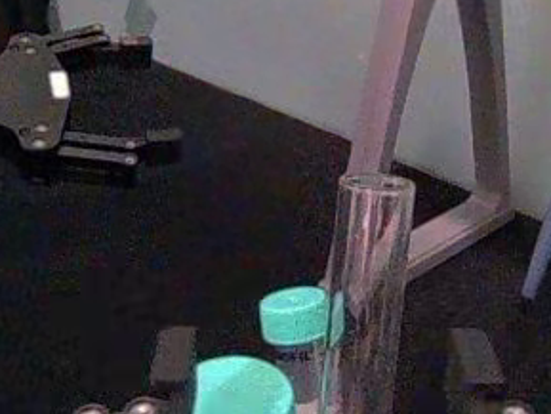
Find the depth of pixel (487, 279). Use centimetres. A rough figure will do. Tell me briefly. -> Pixel (487, 279) is at a depth of 47cm.
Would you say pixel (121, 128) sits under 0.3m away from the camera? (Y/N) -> N.
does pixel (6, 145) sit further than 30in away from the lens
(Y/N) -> N.
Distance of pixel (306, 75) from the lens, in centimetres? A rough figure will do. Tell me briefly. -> Pixel (306, 75) lies at roughly 67cm from the camera.
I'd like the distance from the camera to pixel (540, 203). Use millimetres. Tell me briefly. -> Pixel (540, 203) is at a depth of 523mm.
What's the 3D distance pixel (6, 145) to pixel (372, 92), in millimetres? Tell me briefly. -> distance from pixel (6, 145) to pixel (372, 92) is roughly 190mm
